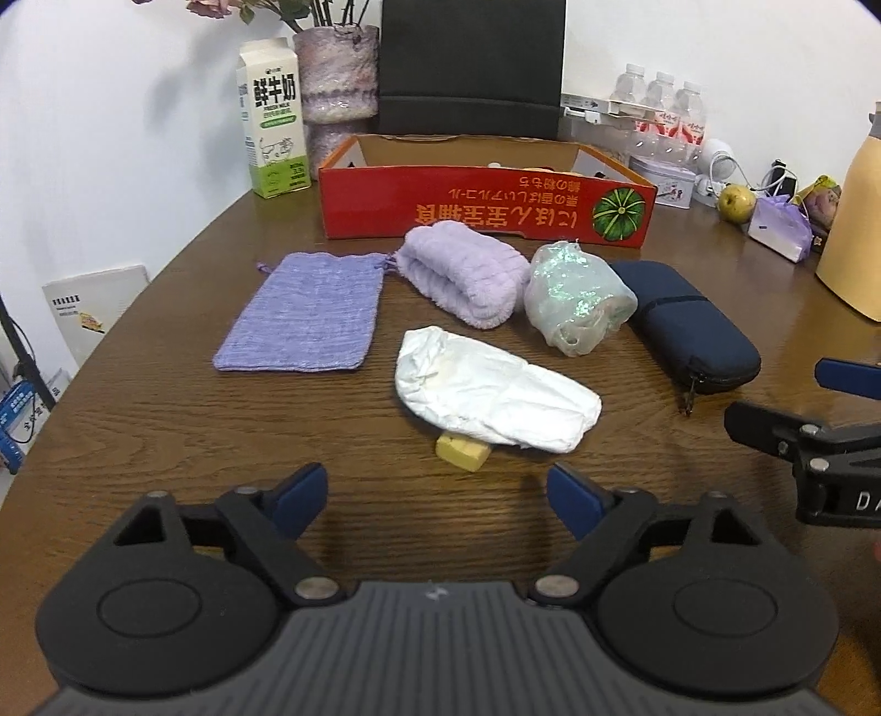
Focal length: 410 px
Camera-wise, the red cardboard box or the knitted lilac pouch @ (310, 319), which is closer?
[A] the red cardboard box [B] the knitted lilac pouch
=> [B] the knitted lilac pouch
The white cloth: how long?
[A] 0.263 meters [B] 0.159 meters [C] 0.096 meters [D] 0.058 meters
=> [C] 0.096 meters
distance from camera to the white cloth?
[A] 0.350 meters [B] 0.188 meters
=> [B] 0.188 meters
